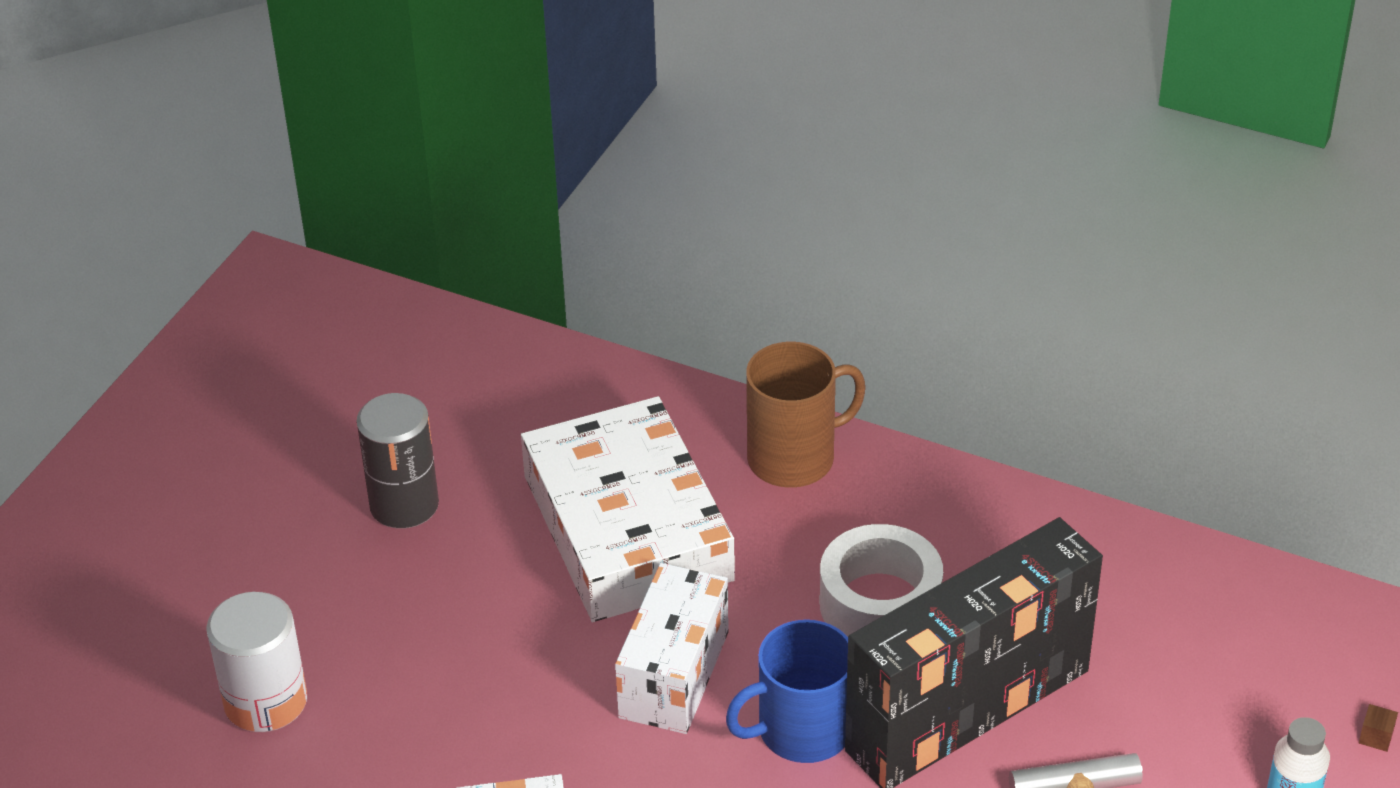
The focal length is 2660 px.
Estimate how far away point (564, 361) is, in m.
2.677
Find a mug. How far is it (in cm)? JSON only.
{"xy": [794, 711], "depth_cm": 225.6}
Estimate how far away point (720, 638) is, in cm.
238.3
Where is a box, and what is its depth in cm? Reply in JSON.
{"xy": [672, 648], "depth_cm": 230.1}
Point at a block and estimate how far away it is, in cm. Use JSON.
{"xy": [1378, 727], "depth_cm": 228.6}
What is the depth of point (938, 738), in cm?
227.7
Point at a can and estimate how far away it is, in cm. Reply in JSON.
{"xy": [257, 661], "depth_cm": 226.9}
